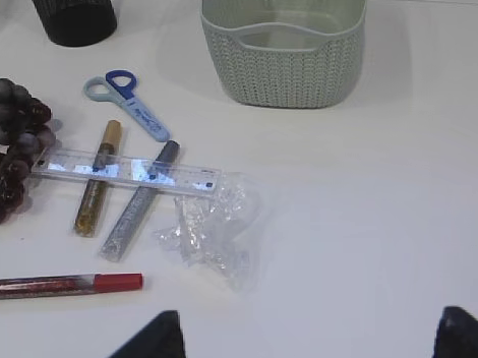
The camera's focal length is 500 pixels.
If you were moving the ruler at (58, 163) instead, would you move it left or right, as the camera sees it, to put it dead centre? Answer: Right.
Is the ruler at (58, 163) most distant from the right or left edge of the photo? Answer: Right.
